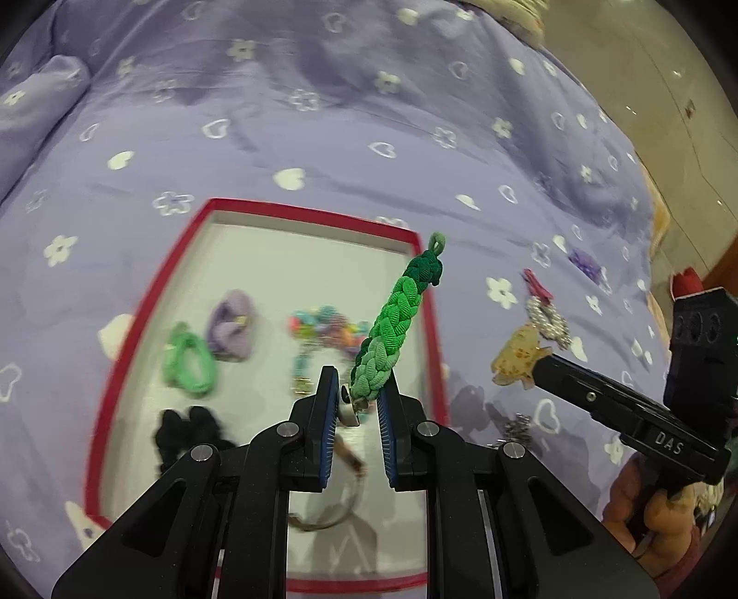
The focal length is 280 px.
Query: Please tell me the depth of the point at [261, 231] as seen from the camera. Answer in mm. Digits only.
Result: 261
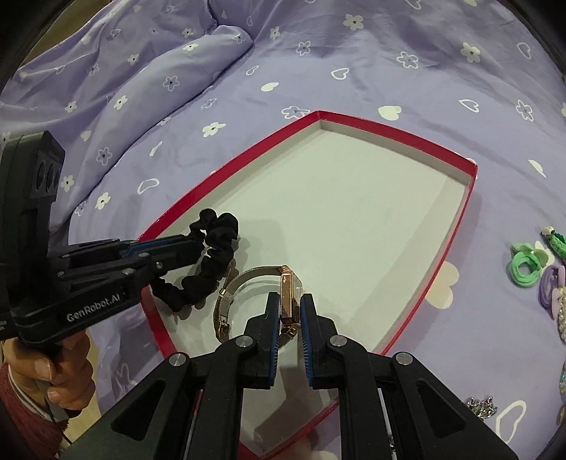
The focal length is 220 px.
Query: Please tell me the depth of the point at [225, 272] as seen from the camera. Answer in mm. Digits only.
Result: 162
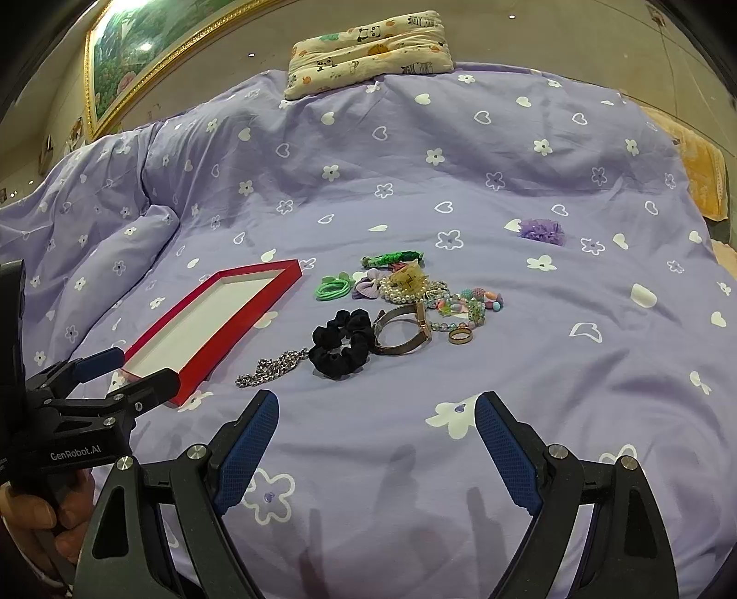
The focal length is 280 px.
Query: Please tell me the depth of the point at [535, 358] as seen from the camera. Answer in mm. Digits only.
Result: 205
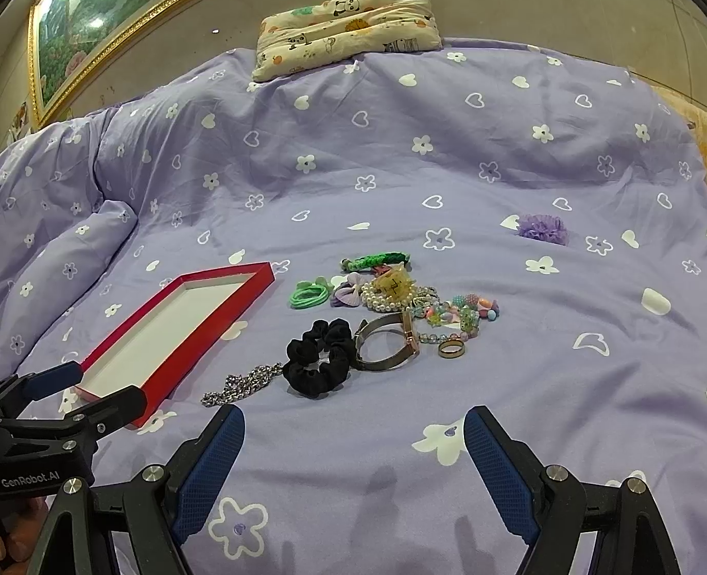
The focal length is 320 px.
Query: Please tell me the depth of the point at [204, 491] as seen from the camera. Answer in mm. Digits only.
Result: 69
